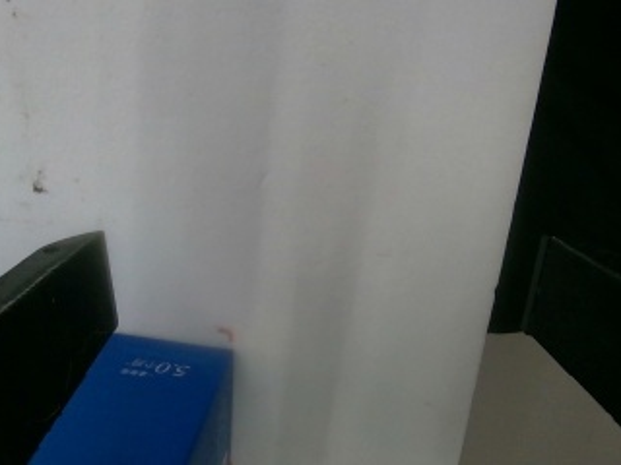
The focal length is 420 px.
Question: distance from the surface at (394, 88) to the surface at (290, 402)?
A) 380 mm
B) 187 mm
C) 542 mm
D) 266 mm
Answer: B

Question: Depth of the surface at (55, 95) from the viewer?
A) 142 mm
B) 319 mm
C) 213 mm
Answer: C

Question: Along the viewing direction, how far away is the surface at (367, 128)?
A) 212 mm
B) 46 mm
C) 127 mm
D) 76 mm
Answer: A

